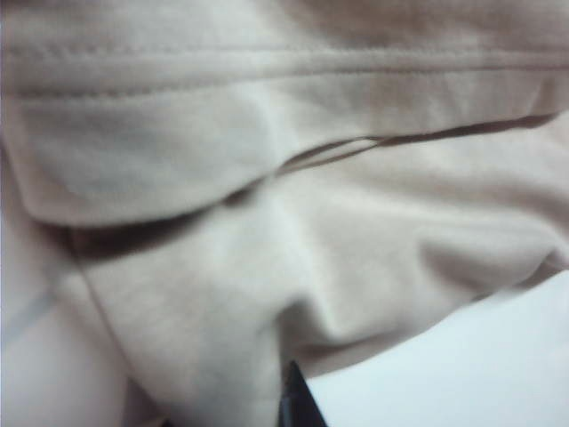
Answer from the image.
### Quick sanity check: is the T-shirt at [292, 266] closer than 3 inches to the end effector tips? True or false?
True.

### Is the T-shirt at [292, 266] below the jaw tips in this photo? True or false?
False.

